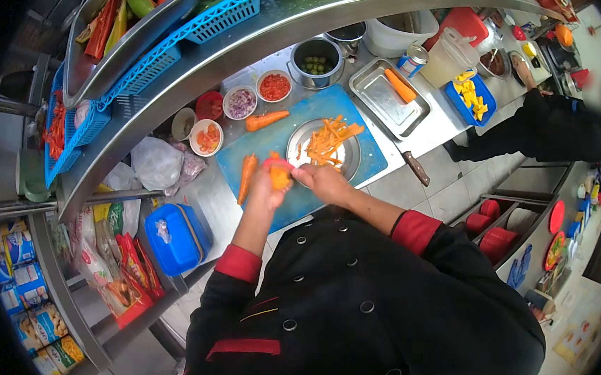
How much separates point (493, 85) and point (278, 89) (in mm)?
867

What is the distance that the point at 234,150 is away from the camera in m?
0.613

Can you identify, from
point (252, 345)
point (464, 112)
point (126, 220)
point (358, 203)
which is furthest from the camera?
point (464, 112)

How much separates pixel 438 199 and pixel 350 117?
1284 millimetres

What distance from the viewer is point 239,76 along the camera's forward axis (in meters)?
0.635

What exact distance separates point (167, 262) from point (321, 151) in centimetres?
61.8

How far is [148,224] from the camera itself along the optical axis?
1.882ft

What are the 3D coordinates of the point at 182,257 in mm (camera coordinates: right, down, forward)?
(-381, 223, 595)

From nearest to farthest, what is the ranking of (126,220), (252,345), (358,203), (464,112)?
(252,345), (358,203), (126,220), (464,112)

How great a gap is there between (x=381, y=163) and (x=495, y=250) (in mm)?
932

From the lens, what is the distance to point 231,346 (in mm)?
193

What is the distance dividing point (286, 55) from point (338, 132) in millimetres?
318

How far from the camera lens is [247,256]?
1.332 ft

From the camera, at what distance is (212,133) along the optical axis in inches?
24.06

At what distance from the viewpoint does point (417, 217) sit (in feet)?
1.256

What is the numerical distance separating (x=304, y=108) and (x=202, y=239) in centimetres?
50.4

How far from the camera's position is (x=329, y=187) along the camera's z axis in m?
0.456

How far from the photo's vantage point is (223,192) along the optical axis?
25.95 inches

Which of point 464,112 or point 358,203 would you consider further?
point 464,112

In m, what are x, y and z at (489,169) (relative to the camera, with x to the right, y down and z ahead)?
(1.662, -0.150, 1.365)

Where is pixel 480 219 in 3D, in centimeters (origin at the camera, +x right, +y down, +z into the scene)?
(134.7, 25.2, 120.6)

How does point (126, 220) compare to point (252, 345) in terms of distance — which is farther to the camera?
point (126, 220)

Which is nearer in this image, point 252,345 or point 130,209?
point 252,345
